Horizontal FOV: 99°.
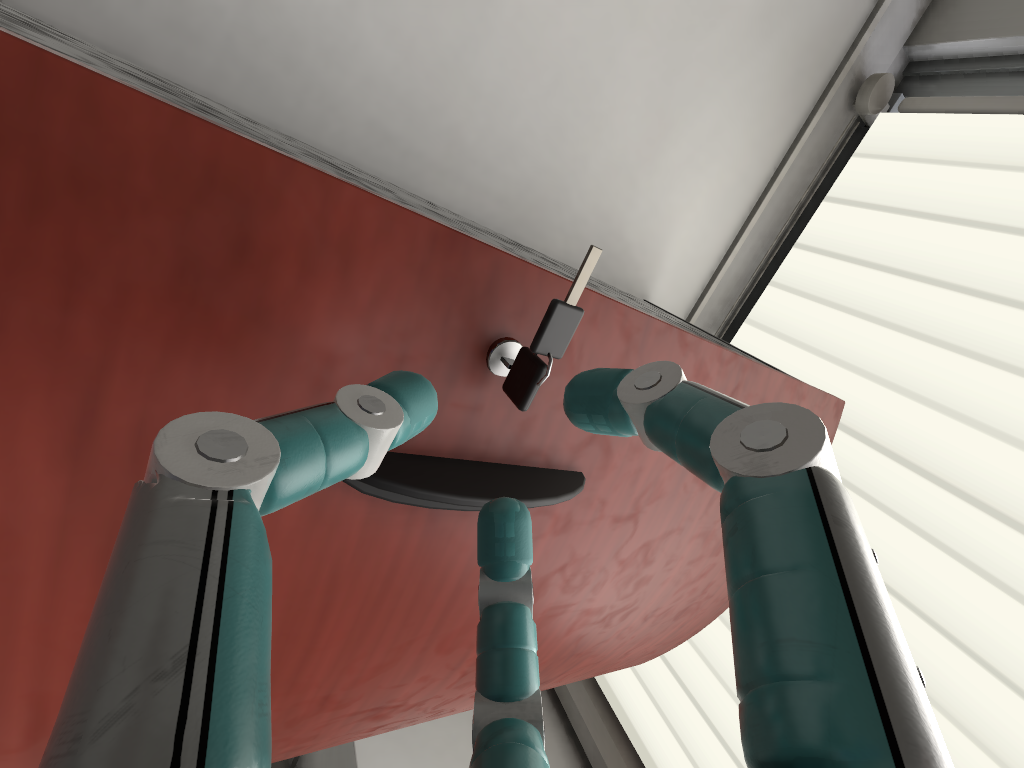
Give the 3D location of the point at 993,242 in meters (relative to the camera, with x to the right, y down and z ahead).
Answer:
(0.596, -0.175, 0.544)

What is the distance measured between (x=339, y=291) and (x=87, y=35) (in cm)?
36.6

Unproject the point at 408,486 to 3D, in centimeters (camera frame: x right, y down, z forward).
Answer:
(-4.6, 4.6, 19.5)

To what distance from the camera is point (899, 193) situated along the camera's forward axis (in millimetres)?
632

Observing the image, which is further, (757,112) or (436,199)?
(757,112)

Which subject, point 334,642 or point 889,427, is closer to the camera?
point 334,642

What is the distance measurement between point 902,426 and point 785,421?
27.28 inches

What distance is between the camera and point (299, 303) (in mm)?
174

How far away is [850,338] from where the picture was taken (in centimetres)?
64.7

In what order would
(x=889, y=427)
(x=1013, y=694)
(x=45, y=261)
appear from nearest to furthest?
1. (x=45, y=261)
2. (x=1013, y=694)
3. (x=889, y=427)

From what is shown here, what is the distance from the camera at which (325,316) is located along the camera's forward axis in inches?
7.09

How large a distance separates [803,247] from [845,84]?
0.772 ft

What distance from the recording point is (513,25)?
1.452ft

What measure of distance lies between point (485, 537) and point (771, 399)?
343 mm

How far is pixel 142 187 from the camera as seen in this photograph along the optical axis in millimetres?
143

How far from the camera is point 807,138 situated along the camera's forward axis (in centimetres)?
68.2

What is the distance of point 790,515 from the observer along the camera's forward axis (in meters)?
0.060

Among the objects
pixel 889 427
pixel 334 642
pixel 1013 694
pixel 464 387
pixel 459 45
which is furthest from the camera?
pixel 889 427

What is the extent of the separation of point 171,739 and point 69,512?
0.173 meters

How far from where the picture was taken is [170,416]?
16.3cm

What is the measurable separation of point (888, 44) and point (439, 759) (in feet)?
4.312

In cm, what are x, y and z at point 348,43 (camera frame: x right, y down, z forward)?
(-14.7, -30.7, 39.6)

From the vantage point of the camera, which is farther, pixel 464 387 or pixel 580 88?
pixel 580 88
